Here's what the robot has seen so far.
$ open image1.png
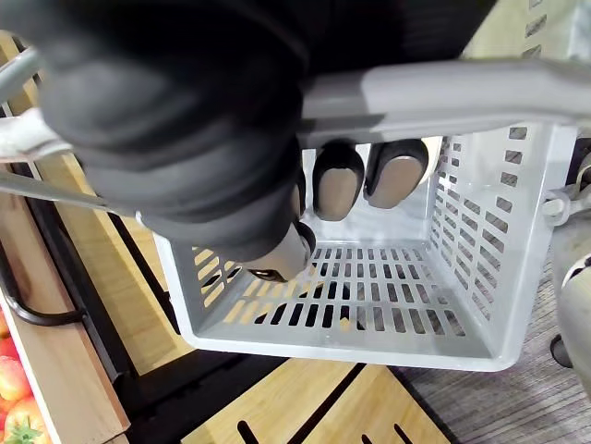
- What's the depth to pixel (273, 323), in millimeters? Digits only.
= 274
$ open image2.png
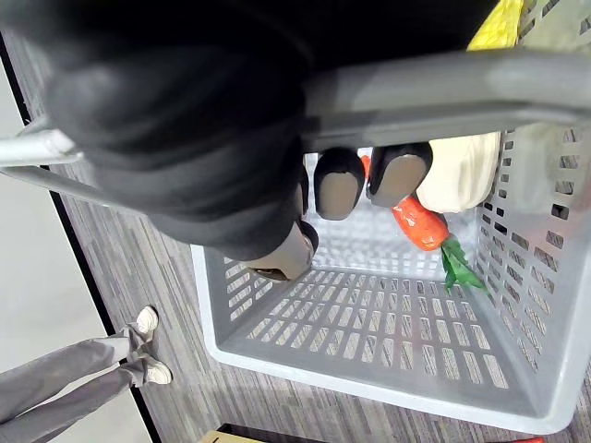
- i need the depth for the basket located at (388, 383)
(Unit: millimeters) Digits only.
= 241
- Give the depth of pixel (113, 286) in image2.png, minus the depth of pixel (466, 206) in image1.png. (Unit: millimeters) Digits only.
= 977
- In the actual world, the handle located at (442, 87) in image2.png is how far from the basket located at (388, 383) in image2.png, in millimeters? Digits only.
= 247
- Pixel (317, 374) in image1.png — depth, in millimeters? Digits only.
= 603
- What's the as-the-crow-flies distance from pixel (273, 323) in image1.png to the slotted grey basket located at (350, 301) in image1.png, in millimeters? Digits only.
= 84
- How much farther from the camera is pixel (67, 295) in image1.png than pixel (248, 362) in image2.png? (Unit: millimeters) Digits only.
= 127
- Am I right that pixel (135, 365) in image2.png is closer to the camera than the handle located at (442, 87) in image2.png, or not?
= no
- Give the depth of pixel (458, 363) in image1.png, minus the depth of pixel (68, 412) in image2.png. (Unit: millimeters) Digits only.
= -824
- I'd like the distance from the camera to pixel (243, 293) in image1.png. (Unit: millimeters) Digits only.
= 321
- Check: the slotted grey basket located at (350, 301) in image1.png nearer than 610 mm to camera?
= yes
